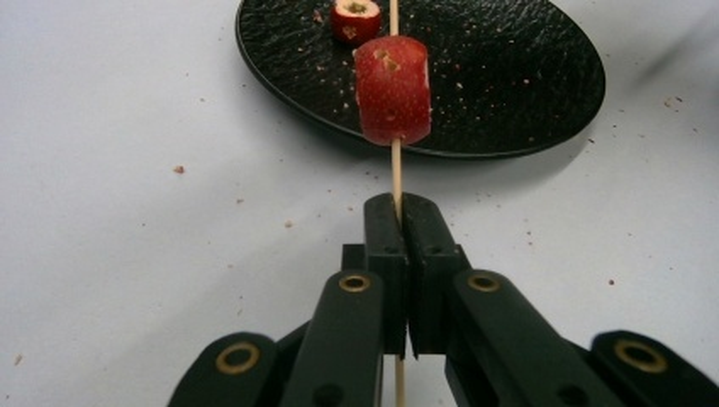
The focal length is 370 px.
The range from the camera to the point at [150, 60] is 204 mm.
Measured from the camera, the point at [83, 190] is 150 mm away.
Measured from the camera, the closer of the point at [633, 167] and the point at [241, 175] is the point at [241, 175].
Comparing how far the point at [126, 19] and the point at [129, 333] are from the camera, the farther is the point at [126, 19].
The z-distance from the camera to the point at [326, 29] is 220 mm.
